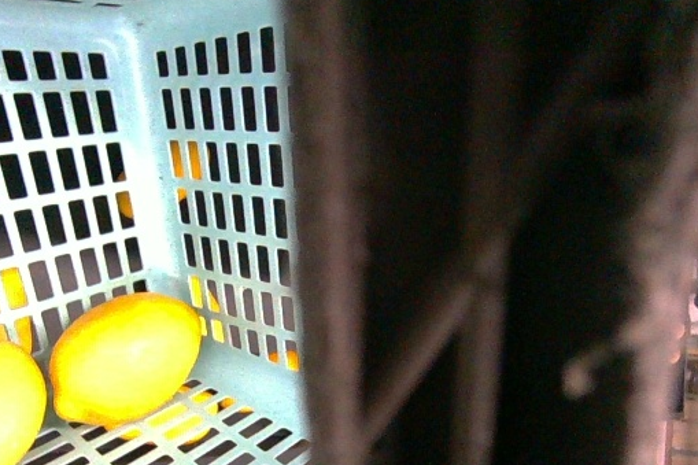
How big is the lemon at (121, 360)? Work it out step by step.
Physical span ~ 7.8 cm
Edges: (54, 384), (199, 333)
Span in pixels = sqrt((199 - 54)**2 + (384 - 333)**2) = 154 px
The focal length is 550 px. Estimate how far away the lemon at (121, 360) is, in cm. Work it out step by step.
Distance = focal length * physical span / span in pixels = 550 * 7.8 / 154 = 27.9 cm
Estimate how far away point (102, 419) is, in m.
0.29
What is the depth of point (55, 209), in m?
0.29
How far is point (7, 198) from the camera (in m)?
0.26
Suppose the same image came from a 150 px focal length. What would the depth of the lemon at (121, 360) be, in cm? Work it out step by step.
Distance = focal length * physical span / span in pixels = 150 * 7.8 / 154 = 7.6 cm
